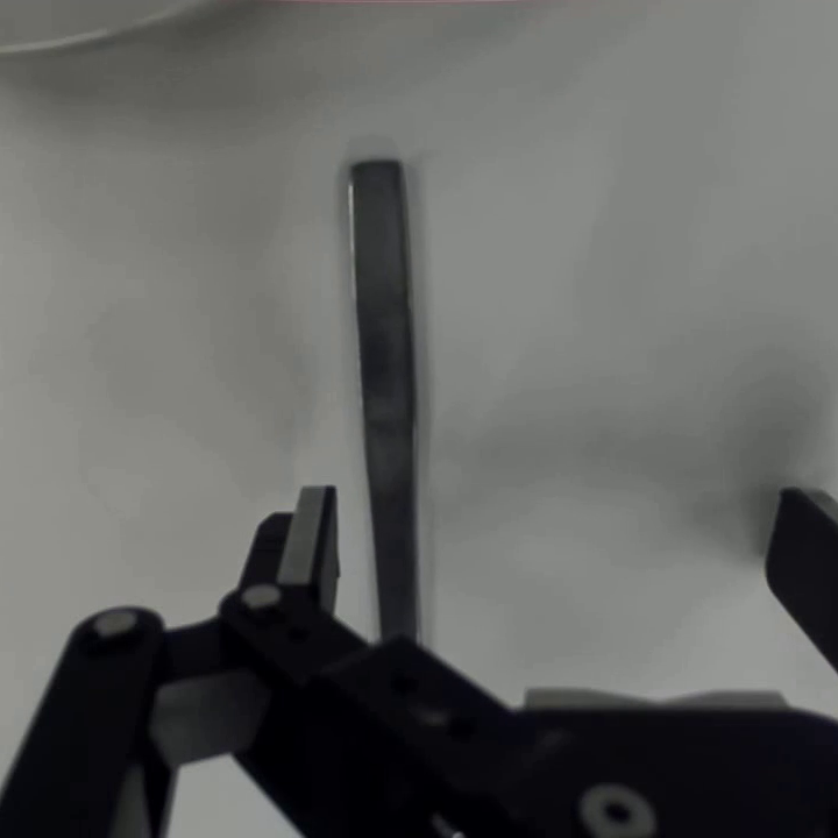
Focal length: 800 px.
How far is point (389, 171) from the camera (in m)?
0.147
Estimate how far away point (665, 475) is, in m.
0.158
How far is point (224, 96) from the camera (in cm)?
14.8
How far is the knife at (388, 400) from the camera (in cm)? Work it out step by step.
True span ≈ 1.1 cm
Edge pixels: (362, 402), (418, 398)
Span in pixels = √((418 − 362)² + (402 − 398)²) = 56 px
Depth = focal length × true span ÷ span in pixels = 800 × 1.1 ÷ 56 = 15.7 cm
